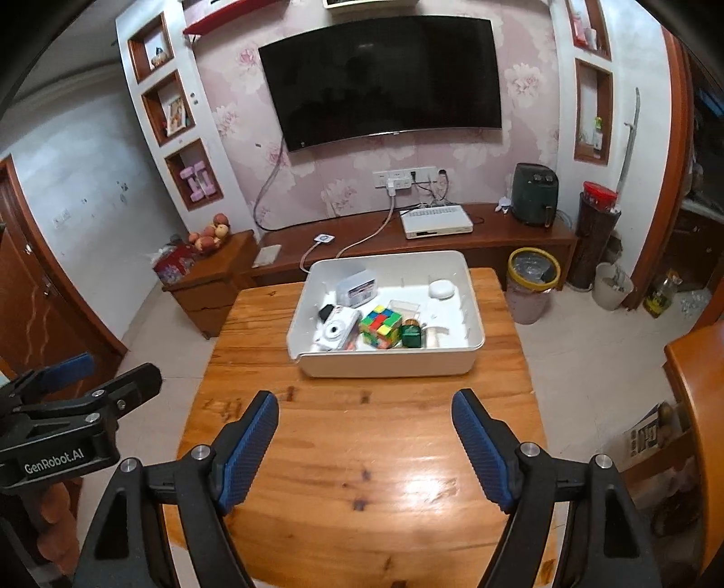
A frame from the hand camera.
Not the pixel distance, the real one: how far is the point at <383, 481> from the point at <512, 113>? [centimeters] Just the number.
155.1

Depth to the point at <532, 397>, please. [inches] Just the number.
14.9

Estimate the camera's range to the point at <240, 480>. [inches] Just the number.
2.7

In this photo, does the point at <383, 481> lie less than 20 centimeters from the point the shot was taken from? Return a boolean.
false

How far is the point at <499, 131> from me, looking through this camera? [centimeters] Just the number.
104.6

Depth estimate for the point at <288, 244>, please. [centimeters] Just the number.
138.6

